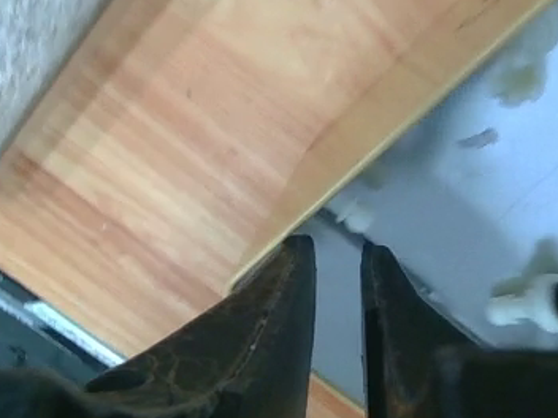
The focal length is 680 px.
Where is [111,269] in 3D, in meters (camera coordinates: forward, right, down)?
(0.258, -0.060, 0.022)

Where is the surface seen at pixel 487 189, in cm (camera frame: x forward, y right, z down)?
(17.4, 5.5, -0.5)

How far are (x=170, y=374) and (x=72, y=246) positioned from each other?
0.19 metres

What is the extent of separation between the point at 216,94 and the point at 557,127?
90mm

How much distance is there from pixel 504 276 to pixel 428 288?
0.02 m

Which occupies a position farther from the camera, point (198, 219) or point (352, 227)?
point (198, 219)

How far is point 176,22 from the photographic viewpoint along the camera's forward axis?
0.581 ft

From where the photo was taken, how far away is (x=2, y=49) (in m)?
0.17

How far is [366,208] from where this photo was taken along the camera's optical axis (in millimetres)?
190

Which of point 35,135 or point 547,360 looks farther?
point 35,135

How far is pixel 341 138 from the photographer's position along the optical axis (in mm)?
169

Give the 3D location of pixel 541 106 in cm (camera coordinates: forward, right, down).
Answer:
(15.3, 6.2, -2.4)

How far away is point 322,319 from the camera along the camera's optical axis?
227mm

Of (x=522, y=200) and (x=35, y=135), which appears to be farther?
(x=35, y=135)

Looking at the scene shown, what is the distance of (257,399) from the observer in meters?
0.09

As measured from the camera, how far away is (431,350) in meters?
0.08

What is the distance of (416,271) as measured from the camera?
20.0 cm

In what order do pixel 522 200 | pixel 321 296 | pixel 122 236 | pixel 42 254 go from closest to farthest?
pixel 522 200 → pixel 321 296 → pixel 122 236 → pixel 42 254

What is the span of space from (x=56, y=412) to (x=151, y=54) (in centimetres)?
15.6

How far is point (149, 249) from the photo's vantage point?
242 millimetres

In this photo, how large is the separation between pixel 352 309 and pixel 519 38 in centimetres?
10.7

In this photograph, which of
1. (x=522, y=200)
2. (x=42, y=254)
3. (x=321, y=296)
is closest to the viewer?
(x=522, y=200)

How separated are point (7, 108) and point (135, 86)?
3.3cm
